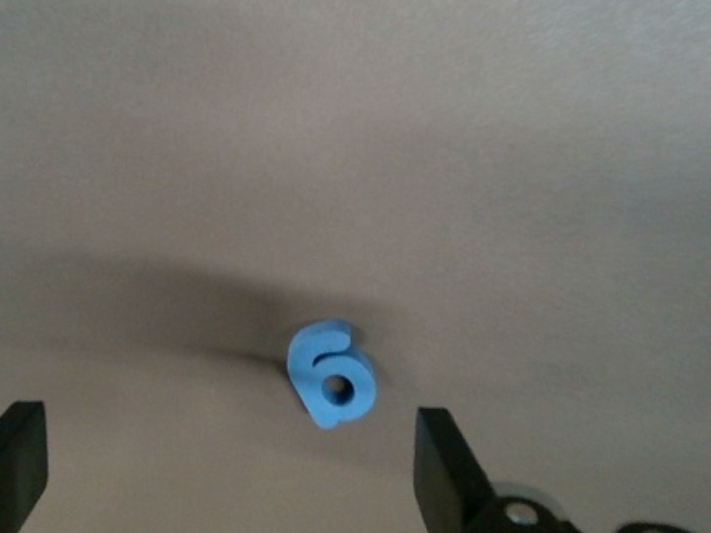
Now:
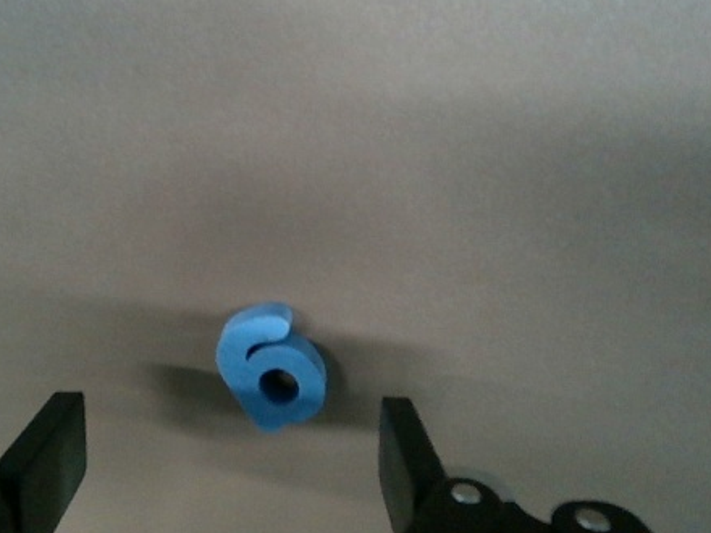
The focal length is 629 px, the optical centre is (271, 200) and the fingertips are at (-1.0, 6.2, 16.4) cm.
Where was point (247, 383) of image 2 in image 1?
[311, 384]
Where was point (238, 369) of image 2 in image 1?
[304, 372]
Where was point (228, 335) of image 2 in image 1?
[298, 345]
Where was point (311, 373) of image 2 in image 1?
[366, 380]
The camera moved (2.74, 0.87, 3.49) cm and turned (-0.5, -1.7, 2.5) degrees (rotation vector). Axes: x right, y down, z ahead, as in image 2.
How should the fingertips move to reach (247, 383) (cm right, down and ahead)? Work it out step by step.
In image 1: (311, 384)
Lens distortion: small
With the camera's turn undone = (311, 384) rotated by (0.5, 1.7, -2.5) degrees = (338, 376)
Parallax in x = 338 - 247 = 91 px
Pixels from centre = 338 - 271 = 67 px
Depth = (focal length * move right - pixels from centre * move ahead) / parallax = (629 * 2.74 - 67 * 3.49) / 91 = (1723.46 - 233.83) / 91 = 1489.63 / 91 = 16.4 cm
Right of the camera = (x - centre x) * depth / focal length = (247 - 271) * 16.4 / 629 = -0.6 cm
Down from the camera = (y - centre y) * depth / focal length = (383 - 200) * 16.4 / 629 = 4.8 cm
Offset = (right, down, depth) - fingertips = (-0.6, 4.8, 16.4) - (-1.0, 6.2, 16.4) = (0.4, -1.4, 0.0) cm
Would the fingertips close on that exact spot? maybe
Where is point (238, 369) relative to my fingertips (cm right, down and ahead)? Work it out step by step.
In image 1: (304, 372)
Lens distortion: small
With the camera's turn undone = (304, 372) rotated by (0.5, 1.7, -2.5) degrees = (330, 364)
Parallax in x = 330 - 238 = 92 px
Pixels from centre = 330 - 271 = 59 px
Depth = (focal length * move right - pixels from centre * move ahead) / parallax = (629 * 2.74 - 59 * 3.49) / 92 = (1723.46 - 205.91) / 92 = 1517.55 / 92 = 16.5 cm
Right of the camera = (x - centre x) * depth / focal length = (238 - 271) * 16.5 / 629 = -0.9 cm
Down from the camera = (y - centre y) * depth / focal length = (369 - 200) * 16.5 / 629 = 4.4 cm
Offset = (right, down, depth) - fingertips = (-0.9, 4.4, 16.5) - (-1.0, 6.2, 16.4) = (0.1, -1.8, 0.1) cm
Would the fingertips close on that exact spot? no
